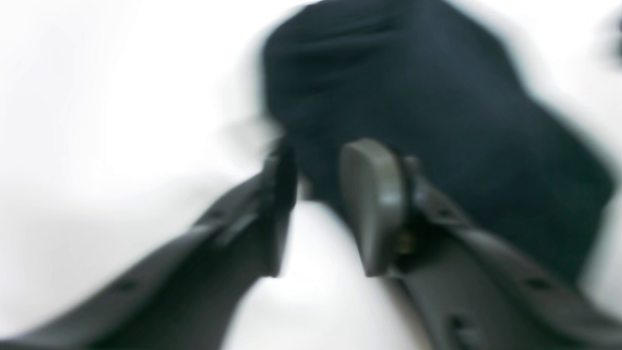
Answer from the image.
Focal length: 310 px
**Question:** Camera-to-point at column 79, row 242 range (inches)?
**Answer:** Approximately 9.4 inches.

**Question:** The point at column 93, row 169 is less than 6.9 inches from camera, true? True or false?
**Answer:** False.

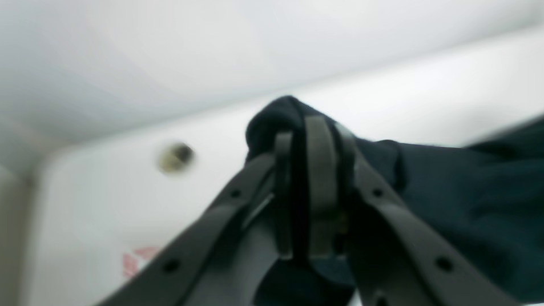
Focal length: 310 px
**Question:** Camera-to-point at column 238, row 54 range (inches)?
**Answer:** Approximately 21.1 inches.

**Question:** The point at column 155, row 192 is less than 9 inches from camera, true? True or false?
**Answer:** False.

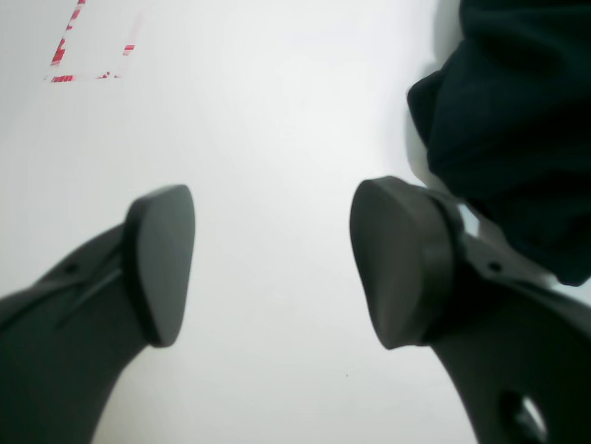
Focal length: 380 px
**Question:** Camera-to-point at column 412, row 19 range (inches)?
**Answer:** Approximately 12.7 inches.

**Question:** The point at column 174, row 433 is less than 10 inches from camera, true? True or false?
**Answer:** True.

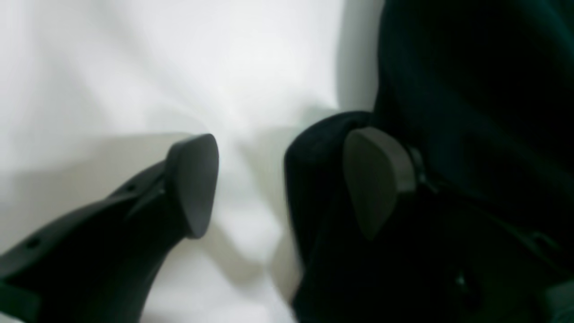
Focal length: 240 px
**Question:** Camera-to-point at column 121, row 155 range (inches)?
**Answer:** Approximately 4.6 inches.

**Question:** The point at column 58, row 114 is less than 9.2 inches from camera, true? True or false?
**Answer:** True.

